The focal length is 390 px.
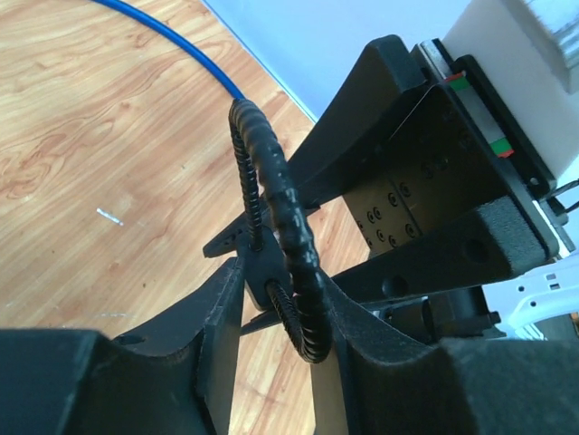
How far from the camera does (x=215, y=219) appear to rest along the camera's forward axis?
1.419ft

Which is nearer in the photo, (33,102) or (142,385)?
(142,385)

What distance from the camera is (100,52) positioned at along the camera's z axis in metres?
0.422

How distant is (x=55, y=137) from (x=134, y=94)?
111mm

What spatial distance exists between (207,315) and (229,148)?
424 mm

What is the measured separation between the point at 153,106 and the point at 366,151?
0.356m

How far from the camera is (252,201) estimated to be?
150 mm

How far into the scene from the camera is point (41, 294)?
0.291m

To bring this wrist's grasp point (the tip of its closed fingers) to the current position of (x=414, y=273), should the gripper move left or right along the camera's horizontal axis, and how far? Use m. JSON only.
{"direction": "right", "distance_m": 0.048}

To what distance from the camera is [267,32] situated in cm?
67.6

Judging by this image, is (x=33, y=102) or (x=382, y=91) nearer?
(x=382, y=91)

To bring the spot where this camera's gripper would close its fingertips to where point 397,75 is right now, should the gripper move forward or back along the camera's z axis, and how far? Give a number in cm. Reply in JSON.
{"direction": "back", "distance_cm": 2.9}

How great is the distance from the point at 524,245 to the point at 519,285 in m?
0.375

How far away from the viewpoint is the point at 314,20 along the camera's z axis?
25.17 inches

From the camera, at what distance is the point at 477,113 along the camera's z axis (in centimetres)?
11.9

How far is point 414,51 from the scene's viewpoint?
0.131 meters

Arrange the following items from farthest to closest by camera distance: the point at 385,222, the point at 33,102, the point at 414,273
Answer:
the point at 33,102 → the point at 385,222 → the point at 414,273

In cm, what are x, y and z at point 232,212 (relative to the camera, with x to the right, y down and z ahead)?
(-6.6, -0.6, 45.3)

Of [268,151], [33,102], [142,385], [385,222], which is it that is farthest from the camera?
[33,102]

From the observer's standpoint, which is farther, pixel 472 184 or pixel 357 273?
pixel 357 273

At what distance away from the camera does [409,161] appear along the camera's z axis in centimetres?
14.8

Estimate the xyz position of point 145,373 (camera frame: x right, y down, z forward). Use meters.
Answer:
(-0.017, 0.018, 0.045)

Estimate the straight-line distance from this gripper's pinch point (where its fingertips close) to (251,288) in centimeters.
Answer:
1.8

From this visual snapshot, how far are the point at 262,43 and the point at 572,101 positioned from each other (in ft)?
2.175

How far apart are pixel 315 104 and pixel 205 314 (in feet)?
2.240

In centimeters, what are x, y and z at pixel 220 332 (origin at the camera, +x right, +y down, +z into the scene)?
(-1.5, 2.5, 8.3)

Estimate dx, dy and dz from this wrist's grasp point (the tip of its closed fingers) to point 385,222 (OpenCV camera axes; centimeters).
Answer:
(4.9, -1.8, 2.9)
